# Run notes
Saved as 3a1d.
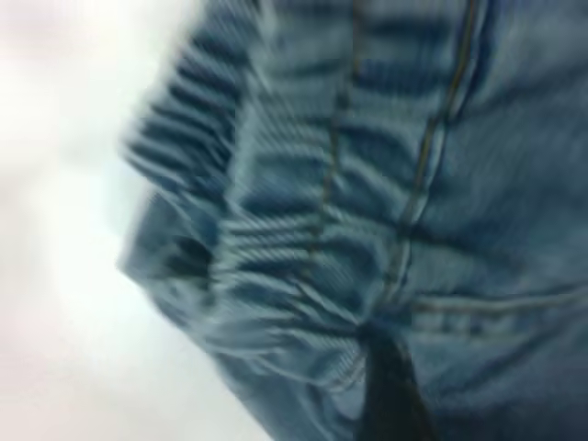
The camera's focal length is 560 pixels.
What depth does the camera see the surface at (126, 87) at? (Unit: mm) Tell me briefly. About 171 mm.
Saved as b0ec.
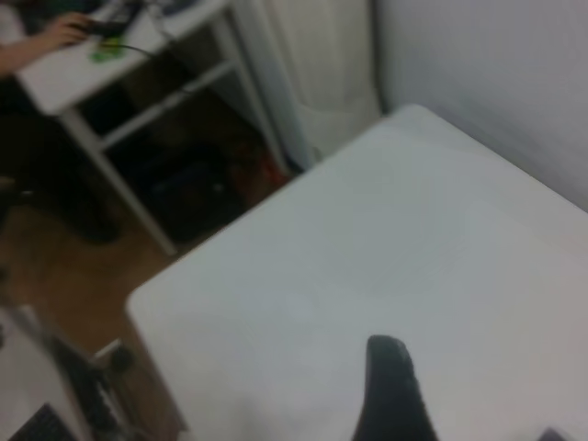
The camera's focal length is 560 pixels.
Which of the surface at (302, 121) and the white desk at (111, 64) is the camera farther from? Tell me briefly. the white desk at (111, 64)
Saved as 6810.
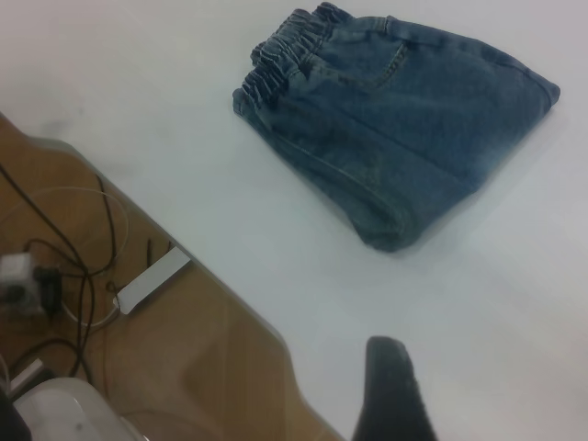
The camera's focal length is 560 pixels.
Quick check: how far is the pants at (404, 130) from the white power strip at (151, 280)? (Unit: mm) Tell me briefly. Around 1146 mm, point to point.
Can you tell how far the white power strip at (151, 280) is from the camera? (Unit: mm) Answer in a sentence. The camera is 1516 mm from the white power strip at (151, 280).
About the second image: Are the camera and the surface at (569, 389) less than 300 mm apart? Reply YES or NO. NO
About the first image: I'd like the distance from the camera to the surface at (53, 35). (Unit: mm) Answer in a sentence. It's roughly 166 mm from the lens.
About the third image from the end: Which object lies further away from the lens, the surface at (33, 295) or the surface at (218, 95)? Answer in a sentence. The surface at (33, 295) sits farther back.
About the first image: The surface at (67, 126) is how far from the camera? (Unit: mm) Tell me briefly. Maybe 178 mm.
